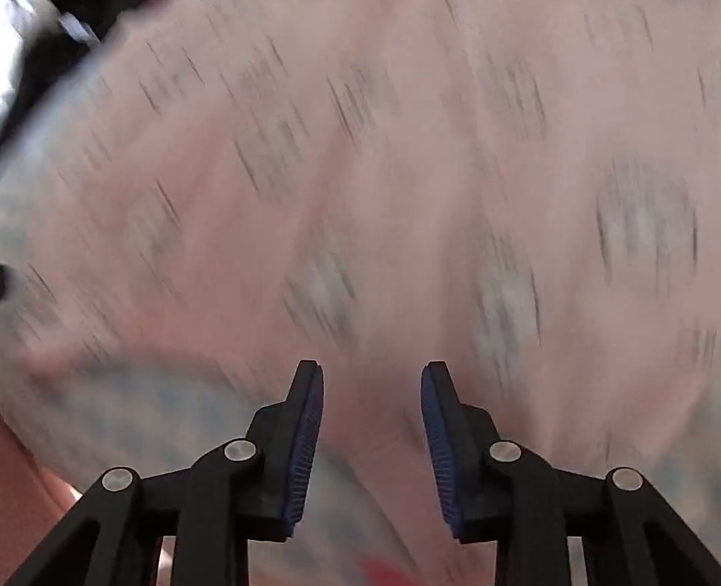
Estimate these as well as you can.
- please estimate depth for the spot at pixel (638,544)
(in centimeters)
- The z-distance from the camera to the spot at pixel (638,544) is 5.1 centimeters.
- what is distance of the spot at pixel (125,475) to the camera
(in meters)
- The spot at pixel (125,475) sits 0.073 meters from the camera.
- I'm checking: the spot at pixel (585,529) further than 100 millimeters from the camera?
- nope
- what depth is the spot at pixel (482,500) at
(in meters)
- Seen from the camera, the spot at pixel (482,500) lies at a depth of 0.072 meters.
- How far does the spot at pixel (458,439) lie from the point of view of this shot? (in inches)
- The camera is separated from the spot at pixel (458,439) by 3.5 inches.
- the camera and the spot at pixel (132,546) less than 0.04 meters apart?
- nope
